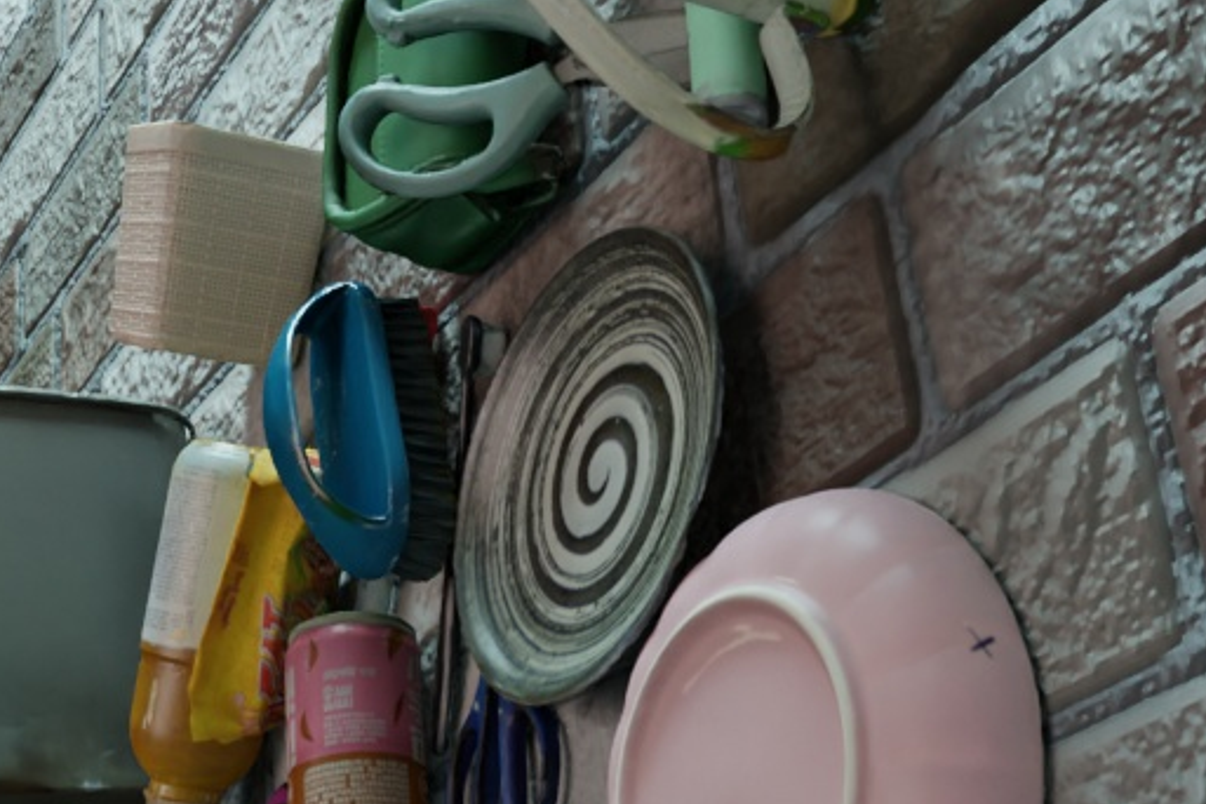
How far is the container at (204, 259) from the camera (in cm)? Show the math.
Opposite edges: (220, 130), (221, 363)
Physical size parallel to the image plane ≈ 11.7 cm
Size in the image = √((221 - 220)² + (363 - 130)²) = 233 px
Focal length ≈ 2160 px
Distance = focal length × physical size / size in the image = 2160 × 11.7 / 233 = 108.5 cm
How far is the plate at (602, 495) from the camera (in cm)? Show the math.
Opposite edges: (642, 228), (530, 704)
Physical size parallel to the image plane ≈ 17.7 cm
Size in the image = √((642 - 530)² + (704 - 228)²) = 489 px
Distance = focal length × physical size / size in the image = 2160 × 17.7 / 489 = 78.2 cm
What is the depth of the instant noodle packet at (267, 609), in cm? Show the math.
Opposite edges: (269, 456), (192, 736)
Physical size parallel to the image plane ≈ 12.8 cm
Size in the image = √((269 - 192)² + (736 - 456)²) = 290 px
Distance = focal length × physical size / size in the image = 2160 × 12.8 / 290 = 95.3 cm
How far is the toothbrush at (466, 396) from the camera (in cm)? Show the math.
Opposite edges: (455, 306), (444, 756)
Physical size parallel to the image plane ≈ 18.4 cm
Size in the image = √((455 - 444)² + (756 - 306)²) = 450 px
Distance = focal length × physical size / size in the image = 2160 × 18.4 / 450 = 88.3 cm
